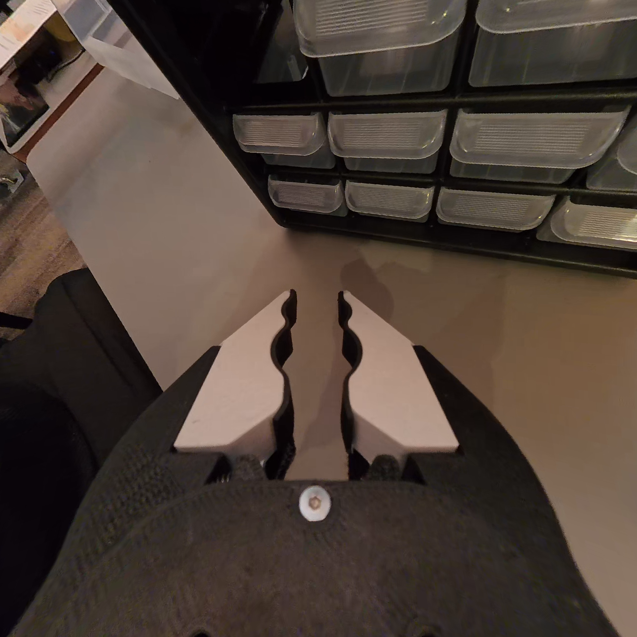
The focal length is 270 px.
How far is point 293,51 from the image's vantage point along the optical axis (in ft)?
0.46

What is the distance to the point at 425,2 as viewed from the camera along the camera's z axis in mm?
80

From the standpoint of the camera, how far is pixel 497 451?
0.06 m

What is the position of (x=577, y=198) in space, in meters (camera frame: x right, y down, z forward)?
(0.128, -0.059, 0.132)

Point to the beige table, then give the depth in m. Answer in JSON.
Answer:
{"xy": [172, 241], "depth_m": 0.296}

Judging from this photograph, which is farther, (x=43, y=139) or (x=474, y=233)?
(x=43, y=139)

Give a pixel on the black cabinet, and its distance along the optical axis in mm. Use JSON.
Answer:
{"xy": [379, 100], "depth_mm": 119}

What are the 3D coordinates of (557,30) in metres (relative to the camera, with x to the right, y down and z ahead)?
(0.074, -0.089, 0.083)

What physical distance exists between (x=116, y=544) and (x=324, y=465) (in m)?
0.17

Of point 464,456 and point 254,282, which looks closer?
point 464,456

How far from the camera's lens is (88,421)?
0.27 metres

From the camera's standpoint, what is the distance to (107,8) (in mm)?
361

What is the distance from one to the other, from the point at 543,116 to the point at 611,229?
7.3 cm

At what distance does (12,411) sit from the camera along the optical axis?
0.876ft

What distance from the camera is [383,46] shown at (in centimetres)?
9.0

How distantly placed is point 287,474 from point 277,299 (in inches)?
5.90

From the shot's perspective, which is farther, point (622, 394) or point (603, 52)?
point (622, 394)

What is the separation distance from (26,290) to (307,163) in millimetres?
2071

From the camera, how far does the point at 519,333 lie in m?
0.18
